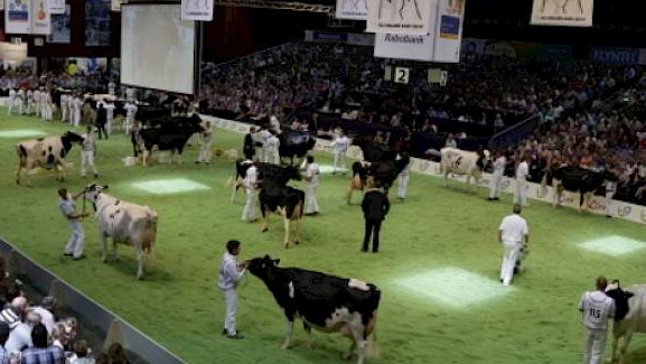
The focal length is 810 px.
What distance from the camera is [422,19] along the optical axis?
1718 centimetres

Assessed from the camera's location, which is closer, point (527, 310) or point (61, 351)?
point (61, 351)

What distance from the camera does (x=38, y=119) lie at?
3092 cm

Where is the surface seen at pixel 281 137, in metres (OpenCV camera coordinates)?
(-1.15, -1.24, 22.38)

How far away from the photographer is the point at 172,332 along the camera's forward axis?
35.1 feet

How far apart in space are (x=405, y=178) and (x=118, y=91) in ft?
73.0

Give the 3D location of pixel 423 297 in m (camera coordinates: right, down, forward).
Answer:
(1.60, 1.83, 12.84)

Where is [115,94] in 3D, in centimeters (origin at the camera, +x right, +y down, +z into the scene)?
(-978, -412, 3787)

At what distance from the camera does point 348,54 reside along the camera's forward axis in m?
42.9

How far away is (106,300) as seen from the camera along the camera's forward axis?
38.6ft

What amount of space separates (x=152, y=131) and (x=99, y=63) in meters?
32.4

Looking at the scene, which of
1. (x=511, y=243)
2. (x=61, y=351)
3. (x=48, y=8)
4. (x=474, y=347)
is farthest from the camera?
(x=48, y=8)

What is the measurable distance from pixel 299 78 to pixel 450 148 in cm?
1843

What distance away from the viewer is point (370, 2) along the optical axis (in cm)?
1819

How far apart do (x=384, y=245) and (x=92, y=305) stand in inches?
263

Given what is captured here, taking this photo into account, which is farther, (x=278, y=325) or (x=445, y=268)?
(x=445, y=268)

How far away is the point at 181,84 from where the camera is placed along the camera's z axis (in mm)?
28957

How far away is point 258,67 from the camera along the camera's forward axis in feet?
147

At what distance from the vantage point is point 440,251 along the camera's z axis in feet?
51.3

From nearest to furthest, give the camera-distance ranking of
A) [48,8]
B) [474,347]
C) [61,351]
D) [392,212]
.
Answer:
[61,351] < [474,347] < [392,212] < [48,8]

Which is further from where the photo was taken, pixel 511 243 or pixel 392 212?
pixel 392 212

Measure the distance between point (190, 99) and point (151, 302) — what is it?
23291 millimetres

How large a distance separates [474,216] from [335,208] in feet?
10.6
